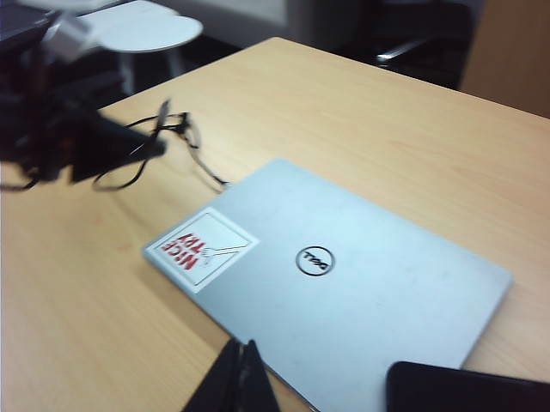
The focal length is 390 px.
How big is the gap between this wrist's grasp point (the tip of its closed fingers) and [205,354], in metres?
0.292

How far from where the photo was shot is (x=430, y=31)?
6.114 ft

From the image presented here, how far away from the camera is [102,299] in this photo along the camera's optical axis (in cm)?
41.2

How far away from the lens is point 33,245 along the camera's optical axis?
1.555 feet

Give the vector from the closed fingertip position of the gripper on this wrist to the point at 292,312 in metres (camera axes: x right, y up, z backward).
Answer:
(0.021, -0.065, -0.272)

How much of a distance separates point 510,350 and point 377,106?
0.455 meters

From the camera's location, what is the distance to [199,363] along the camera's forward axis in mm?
356

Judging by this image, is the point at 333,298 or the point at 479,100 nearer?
the point at 333,298

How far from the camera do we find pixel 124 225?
1.620ft

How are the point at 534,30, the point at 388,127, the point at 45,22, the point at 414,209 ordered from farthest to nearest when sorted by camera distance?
1. the point at 534,30
2. the point at 388,127
3. the point at 414,209
4. the point at 45,22

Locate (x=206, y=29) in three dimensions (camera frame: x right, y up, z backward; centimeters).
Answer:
(-47.2, 113.2, -253.4)

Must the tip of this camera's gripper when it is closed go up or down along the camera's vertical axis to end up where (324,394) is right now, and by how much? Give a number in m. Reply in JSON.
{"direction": "down", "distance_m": 0.114}

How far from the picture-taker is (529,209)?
483 millimetres

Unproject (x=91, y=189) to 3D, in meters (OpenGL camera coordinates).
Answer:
(-0.264, 0.022, -0.551)

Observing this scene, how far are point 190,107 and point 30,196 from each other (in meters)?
0.300

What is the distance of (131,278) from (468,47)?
189.0cm

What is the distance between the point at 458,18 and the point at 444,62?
243 mm

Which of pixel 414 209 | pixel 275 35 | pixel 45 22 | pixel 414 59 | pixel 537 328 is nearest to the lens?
pixel 45 22

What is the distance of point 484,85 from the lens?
1822 mm

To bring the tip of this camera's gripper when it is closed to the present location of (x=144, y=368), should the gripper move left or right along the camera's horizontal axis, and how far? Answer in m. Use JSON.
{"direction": "left", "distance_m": 0.113}

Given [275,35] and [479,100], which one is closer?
[479,100]

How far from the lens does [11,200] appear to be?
54.1 cm

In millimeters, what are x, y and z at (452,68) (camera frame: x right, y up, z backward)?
(852, 675, -1940)

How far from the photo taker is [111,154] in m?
0.361

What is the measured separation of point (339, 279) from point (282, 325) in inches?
2.98

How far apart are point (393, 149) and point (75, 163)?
16.96 inches

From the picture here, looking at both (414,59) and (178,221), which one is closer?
(178,221)
